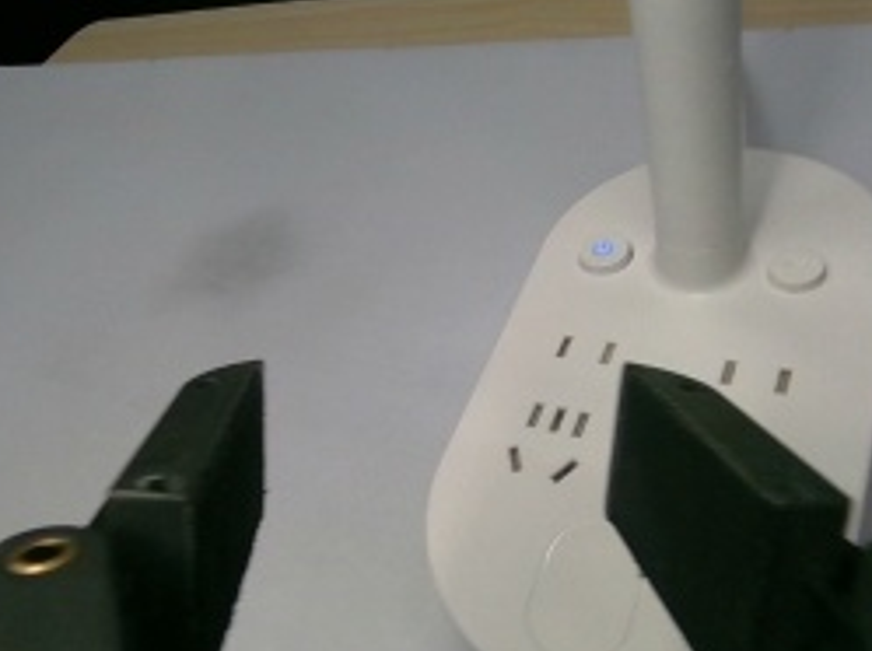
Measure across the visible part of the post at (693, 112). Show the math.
Physical size ~ 2.2 cm
Endpoints: (646, 114), (745, 111)
Apparent size = sqrt((745 - 646)**2 + (114 - 111)**2) = 99 px
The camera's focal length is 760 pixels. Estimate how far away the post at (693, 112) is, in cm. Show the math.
Depth = focal length * physical size / apparent size = 760 * 2.2 / 99 = 16.9 cm
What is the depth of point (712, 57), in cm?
16.0
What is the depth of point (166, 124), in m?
0.46
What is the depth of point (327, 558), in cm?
23.9
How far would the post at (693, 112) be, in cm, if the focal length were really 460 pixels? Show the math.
Depth = focal length * physical size / apparent size = 460 * 2.2 / 99 = 10.2 cm
